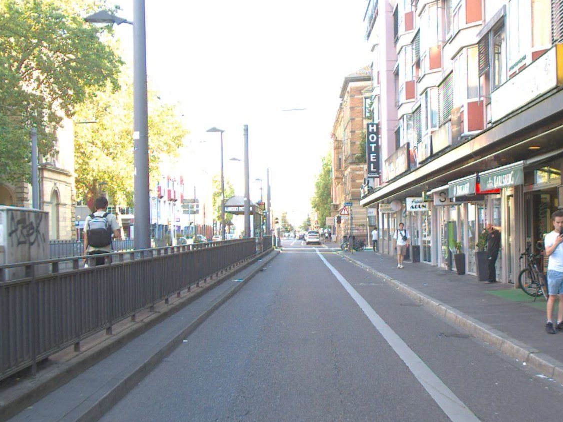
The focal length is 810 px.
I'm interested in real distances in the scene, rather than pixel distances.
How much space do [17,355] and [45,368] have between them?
555 mm

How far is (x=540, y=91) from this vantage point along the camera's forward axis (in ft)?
45.6

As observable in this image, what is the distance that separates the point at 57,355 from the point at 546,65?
9464 mm

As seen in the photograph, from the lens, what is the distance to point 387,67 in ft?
142

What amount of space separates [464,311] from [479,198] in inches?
422

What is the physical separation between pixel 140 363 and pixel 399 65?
32.3 meters

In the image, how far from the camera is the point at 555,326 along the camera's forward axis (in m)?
11.5

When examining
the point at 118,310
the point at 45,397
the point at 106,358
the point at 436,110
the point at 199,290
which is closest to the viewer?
the point at 45,397

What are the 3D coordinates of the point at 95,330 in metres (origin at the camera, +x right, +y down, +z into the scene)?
(-2.08, 1.28, 9.08)

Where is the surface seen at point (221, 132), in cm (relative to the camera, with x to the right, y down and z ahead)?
(-199, -248, 2679)

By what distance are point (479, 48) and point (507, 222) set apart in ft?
16.6

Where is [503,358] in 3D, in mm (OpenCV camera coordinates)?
(2759, 1752, 9869)

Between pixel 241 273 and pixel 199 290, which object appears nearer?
pixel 199 290

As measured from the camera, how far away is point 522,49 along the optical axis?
17526mm

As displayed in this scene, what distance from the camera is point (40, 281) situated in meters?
7.27

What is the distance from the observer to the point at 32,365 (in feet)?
23.7

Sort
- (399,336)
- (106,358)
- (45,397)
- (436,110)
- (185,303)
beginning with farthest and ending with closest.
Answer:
(436,110) > (185,303) > (399,336) > (106,358) > (45,397)

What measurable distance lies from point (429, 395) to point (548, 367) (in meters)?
2.37

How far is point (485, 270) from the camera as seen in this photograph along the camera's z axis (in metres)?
22.7

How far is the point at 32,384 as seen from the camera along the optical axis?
652cm

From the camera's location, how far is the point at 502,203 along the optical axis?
2116cm

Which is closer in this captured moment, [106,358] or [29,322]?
[29,322]

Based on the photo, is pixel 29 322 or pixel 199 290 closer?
pixel 29 322
